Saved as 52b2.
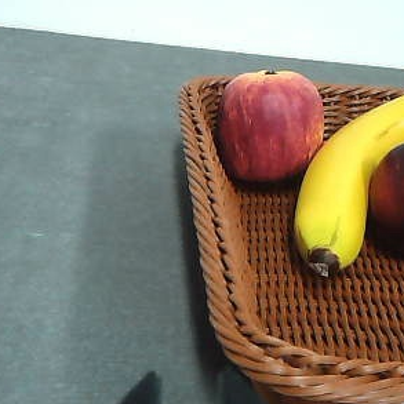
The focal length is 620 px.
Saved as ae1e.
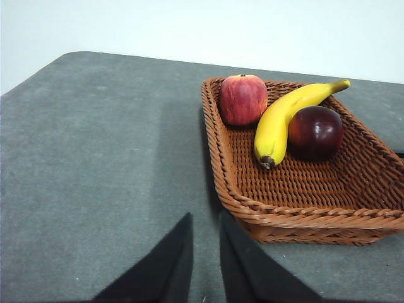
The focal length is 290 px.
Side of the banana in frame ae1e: right.
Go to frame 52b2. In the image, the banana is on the right.
